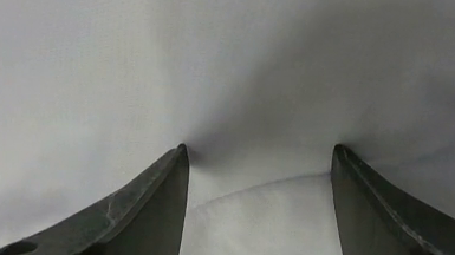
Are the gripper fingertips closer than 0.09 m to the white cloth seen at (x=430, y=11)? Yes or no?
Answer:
Yes
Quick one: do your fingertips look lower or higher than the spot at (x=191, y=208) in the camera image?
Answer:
Higher
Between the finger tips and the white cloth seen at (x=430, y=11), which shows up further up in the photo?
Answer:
The white cloth seen at (x=430, y=11)
